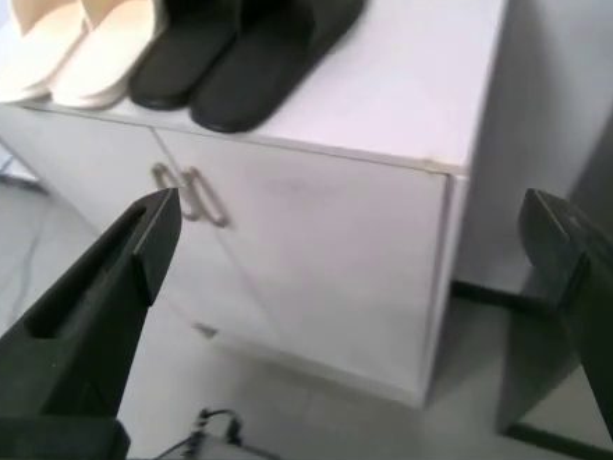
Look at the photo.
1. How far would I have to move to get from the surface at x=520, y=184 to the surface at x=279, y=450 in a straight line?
605 millimetres
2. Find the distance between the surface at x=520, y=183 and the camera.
643 millimetres
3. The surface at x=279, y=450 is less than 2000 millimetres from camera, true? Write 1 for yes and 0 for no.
1
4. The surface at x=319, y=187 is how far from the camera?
394 millimetres
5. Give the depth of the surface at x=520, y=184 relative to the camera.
646 millimetres
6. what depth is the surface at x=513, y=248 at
784 millimetres
